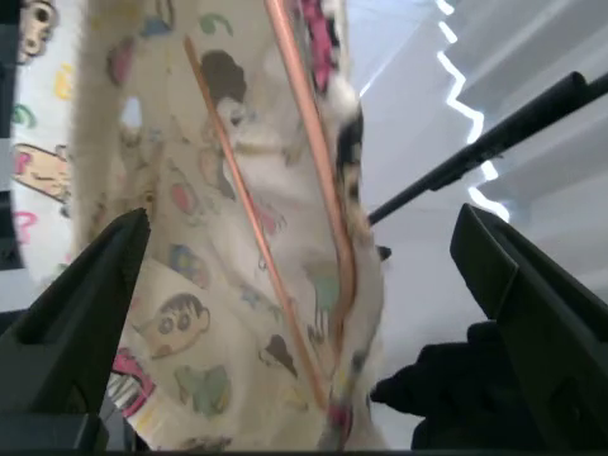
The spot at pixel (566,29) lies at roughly 135cm from the camera.
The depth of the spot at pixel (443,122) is 152cm.
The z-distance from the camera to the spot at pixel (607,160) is 124cm.
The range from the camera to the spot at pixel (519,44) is 150cm.
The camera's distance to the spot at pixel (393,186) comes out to 134cm.
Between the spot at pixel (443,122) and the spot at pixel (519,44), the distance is 37cm.
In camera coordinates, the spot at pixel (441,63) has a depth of 162cm.
